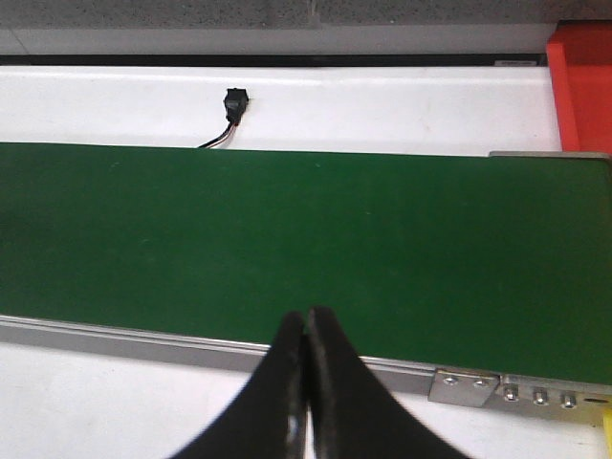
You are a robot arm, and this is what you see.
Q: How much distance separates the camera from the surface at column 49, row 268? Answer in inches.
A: The surface at column 49, row 268 sits about 13.0 inches away.
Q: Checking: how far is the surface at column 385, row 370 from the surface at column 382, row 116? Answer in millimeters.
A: 264 millimeters or so.
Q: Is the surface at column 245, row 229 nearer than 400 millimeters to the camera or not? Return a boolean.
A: True
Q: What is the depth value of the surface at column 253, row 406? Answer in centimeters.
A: 7.4 centimeters.
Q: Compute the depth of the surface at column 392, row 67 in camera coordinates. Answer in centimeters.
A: The camera is 49.1 centimeters from the surface at column 392, row 67.
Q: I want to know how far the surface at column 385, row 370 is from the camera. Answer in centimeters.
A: Close to 27.1 centimeters.
